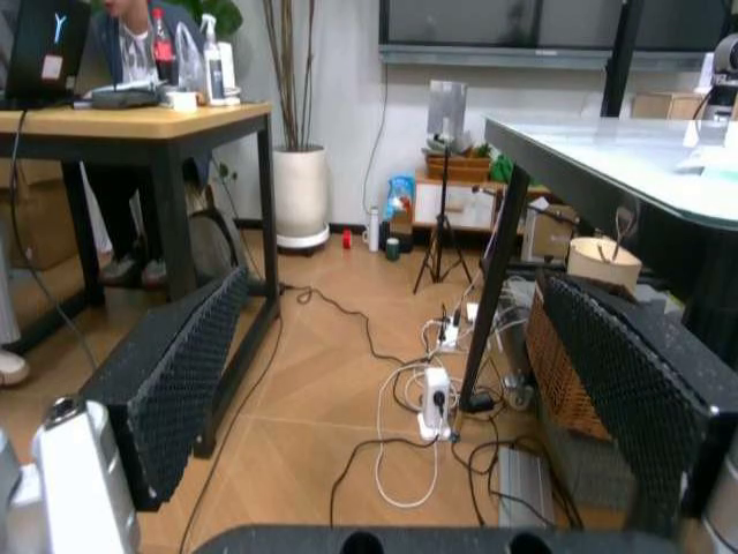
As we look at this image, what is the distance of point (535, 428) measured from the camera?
48.78 inches

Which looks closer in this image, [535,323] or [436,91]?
[535,323]

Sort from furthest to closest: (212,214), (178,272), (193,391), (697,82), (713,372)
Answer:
(697,82), (212,214), (178,272), (193,391), (713,372)

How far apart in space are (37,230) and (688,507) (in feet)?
9.082

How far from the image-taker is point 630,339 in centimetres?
7.7

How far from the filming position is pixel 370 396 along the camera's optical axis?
4.464ft

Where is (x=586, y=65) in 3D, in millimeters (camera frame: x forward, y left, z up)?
(2198, -1301, 951)

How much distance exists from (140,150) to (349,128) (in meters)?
1.804

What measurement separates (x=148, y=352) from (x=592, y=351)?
10.5cm

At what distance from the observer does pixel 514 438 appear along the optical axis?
47.61 inches

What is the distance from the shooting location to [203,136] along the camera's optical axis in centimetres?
102.3

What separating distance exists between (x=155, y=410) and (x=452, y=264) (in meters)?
2.302

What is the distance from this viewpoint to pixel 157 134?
844 mm

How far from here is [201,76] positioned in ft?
4.335

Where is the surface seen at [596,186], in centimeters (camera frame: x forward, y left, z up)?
(35.5, -22.0, 6.6)

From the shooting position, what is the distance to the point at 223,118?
1108 millimetres

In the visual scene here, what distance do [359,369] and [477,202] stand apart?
1.222 meters

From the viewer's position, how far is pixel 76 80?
126.2 centimetres

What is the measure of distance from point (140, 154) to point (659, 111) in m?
2.566

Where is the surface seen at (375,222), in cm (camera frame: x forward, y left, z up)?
(242.6, -5.0, 27.5)

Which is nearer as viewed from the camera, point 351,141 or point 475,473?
point 475,473

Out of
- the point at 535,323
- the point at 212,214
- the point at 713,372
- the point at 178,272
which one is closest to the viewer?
the point at 713,372

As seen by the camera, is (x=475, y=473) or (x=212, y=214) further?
(x=212, y=214)
